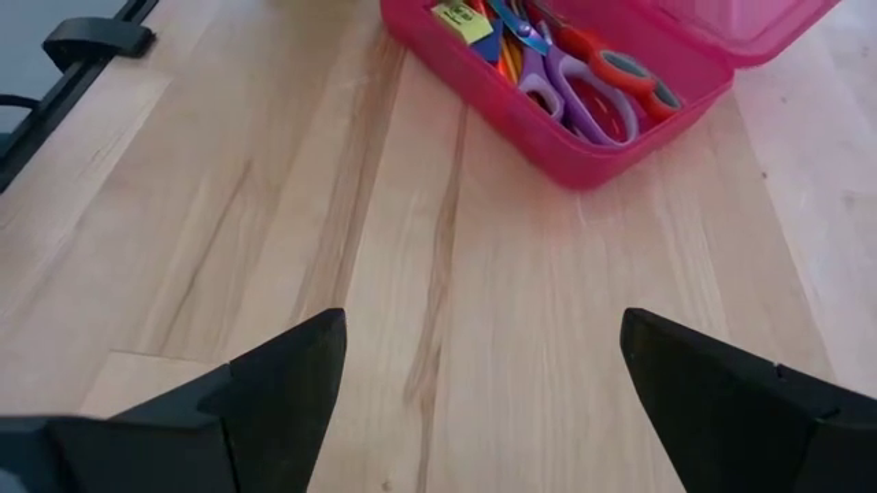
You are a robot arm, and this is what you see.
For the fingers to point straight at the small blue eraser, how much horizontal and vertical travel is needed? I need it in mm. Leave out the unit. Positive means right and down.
[23, -76]
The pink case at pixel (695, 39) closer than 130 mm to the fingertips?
nope
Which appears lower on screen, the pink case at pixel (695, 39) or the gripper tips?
the gripper tips
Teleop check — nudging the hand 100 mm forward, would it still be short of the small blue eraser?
yep
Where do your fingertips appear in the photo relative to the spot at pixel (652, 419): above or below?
above
